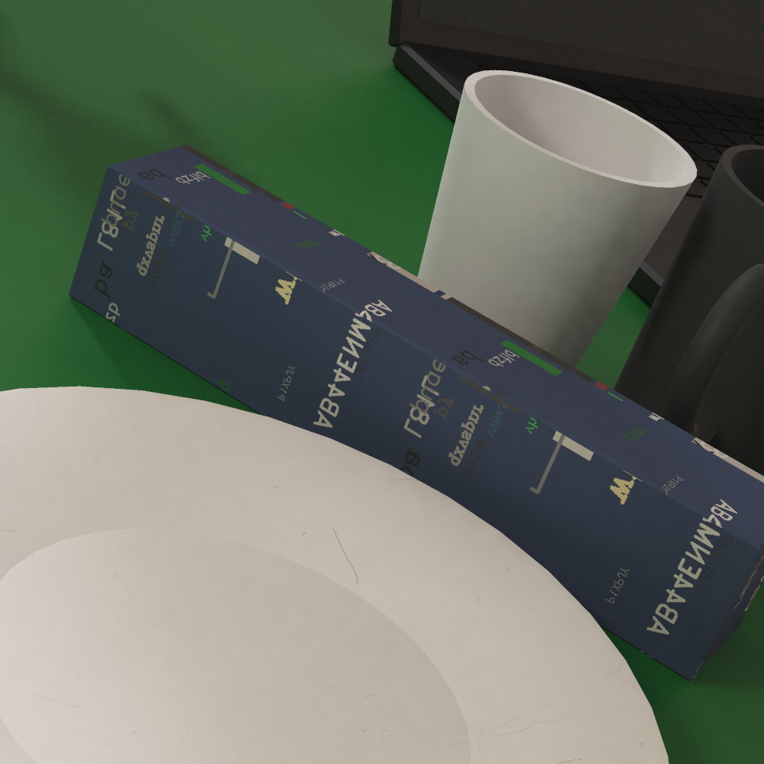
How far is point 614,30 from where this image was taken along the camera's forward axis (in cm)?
88.2

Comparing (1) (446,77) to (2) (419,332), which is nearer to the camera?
(2) (419,332)

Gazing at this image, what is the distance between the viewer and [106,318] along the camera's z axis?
53.5 centimetres

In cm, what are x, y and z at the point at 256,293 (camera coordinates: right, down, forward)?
(-3.4, -2.4, 50.8)

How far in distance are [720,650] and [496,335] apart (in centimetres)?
10.2

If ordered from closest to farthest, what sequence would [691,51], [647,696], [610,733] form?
[610,733] < [647,696] < [691,51]

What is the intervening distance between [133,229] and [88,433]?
0.283 feet

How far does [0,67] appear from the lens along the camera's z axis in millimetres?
668

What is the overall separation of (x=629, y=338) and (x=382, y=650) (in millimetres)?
246

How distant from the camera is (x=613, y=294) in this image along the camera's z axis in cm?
55.8

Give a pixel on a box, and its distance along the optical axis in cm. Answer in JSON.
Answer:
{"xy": [431, 397], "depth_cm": 49.0}

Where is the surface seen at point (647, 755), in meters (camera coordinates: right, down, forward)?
(0.058, 0.081, 0.414)

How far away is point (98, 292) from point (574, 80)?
0.375 metres

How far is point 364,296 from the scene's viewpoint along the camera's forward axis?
50.3 cm

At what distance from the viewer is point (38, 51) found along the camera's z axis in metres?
0.694

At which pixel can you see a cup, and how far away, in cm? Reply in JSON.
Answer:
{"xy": [548, 208], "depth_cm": 53.1}

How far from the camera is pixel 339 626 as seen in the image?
437mm

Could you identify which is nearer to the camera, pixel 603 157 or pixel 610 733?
pixel 610 733

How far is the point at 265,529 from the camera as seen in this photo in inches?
18.02
